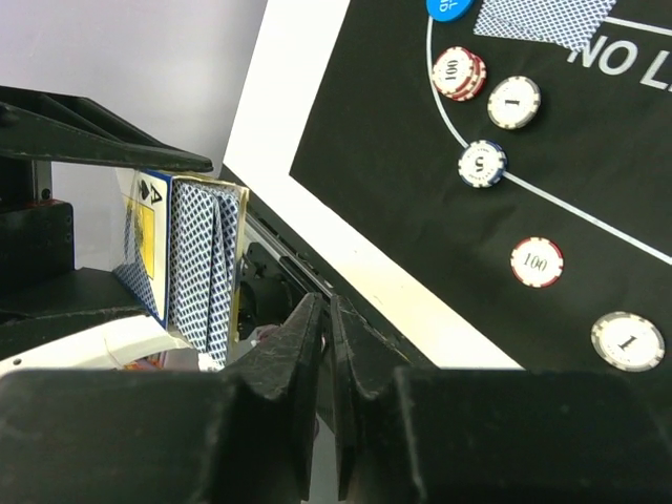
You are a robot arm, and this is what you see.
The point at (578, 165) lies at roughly 31 centimeters from the camera.
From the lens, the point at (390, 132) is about 43 centimeters away.
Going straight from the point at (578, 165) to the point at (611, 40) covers 9 centimeters.
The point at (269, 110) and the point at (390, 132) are 22 centimeters apart.
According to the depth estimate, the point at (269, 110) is 58 centimeters from the camera.
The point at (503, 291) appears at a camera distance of 35 centimeters.
